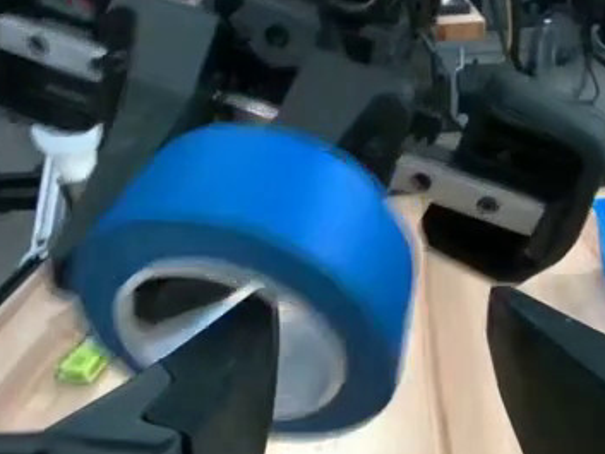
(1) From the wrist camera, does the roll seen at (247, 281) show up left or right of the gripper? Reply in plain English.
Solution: To grasp the roll seen at (247, 281), the jaws have to slide left.
